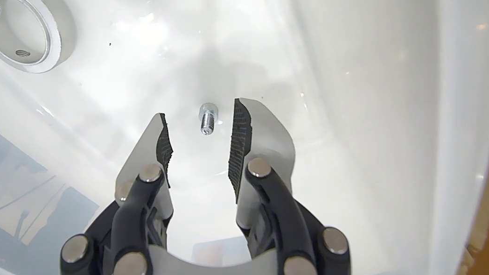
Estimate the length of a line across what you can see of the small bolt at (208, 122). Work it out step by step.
Physical span ~ 2.1 cm
Edges: (208, 102), (208, 135)
Apparent span = 135 - 102 = 33 px
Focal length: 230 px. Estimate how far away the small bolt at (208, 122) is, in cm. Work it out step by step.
Distance = focal length * physical span / apparent span = 230 * 2.1 / 33 = 14.6 cm
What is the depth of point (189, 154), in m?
0.179
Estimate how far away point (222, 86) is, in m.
0.139
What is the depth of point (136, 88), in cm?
14.4
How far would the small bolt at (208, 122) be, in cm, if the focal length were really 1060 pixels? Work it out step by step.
Distance = focal length * physical span / apparent span = 1060 * 2.1 / 33 = 67.5 cm
